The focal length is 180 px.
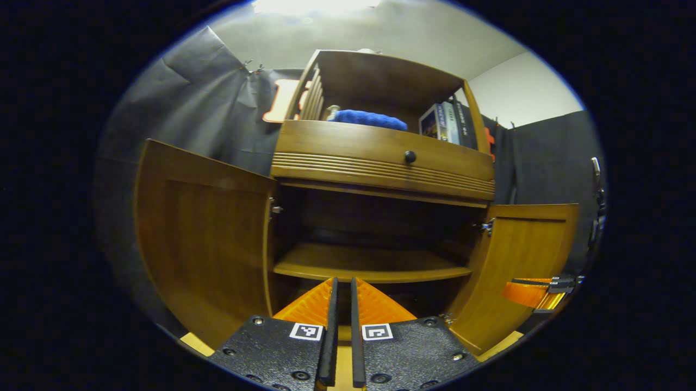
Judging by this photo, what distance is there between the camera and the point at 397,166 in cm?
33.9

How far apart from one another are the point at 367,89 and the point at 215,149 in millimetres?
704

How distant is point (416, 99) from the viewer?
618 millimetres

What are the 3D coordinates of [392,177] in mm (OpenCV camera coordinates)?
(88, -45, 336)

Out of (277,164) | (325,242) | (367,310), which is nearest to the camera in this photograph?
(367,310)

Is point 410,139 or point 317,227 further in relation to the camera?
point 317,227

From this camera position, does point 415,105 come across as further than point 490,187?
Yes

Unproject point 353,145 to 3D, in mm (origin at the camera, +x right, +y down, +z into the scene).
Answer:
(9, -120, 339)

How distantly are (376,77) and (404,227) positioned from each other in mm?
689

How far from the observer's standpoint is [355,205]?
64.1 cm

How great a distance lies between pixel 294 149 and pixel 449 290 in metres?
0.637

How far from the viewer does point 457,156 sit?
1.143 ft

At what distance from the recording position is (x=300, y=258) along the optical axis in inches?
16.63

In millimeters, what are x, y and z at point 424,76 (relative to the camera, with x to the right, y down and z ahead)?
(293, -527, 463)

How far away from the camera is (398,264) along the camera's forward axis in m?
0.436

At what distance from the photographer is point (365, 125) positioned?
34.6 centimetres

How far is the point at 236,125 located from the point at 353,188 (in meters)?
0.702

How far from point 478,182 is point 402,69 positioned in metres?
0.527

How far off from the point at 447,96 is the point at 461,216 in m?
0.568

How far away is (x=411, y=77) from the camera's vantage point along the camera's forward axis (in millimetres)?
492

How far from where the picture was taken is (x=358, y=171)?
33.4 cm

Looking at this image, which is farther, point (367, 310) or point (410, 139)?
point (410, 139)

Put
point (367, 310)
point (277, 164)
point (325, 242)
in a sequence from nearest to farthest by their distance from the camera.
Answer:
1. point (367, 310)
2. point (277, 164)
3. point (325, 242)
